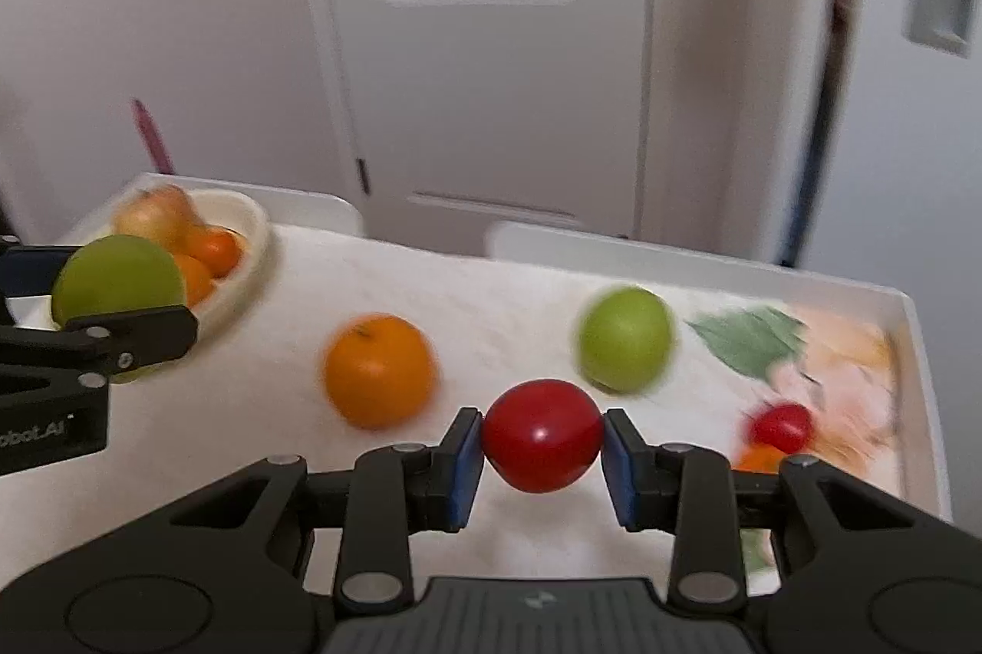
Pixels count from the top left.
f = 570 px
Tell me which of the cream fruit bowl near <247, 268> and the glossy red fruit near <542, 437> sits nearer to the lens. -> the glossy red fruit
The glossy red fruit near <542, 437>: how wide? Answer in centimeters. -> 2.9 cm
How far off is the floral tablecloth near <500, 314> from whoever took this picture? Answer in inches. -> 13.8 in
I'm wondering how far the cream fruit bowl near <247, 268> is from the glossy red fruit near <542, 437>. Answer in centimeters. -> 29.9 cm
